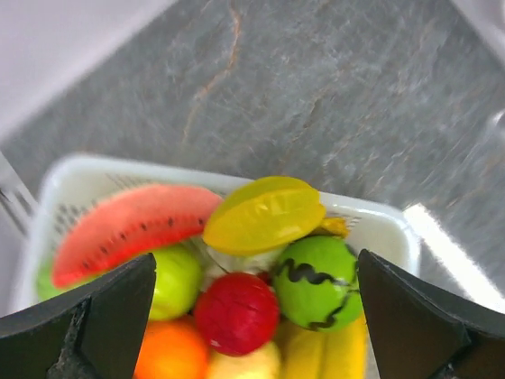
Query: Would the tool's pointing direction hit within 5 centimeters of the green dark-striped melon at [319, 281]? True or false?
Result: false
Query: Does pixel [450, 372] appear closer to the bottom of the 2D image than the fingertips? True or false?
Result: true
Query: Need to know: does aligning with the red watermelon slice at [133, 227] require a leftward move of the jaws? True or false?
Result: true
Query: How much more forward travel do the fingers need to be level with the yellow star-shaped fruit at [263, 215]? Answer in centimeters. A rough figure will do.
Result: 9 centimeters
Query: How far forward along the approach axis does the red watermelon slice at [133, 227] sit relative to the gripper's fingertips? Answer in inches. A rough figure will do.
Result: 4 inches
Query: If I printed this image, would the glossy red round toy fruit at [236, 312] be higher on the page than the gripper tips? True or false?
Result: false
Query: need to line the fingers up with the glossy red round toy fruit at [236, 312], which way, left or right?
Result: left
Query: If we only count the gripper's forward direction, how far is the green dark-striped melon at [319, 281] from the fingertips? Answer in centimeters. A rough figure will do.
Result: 6 centimeters
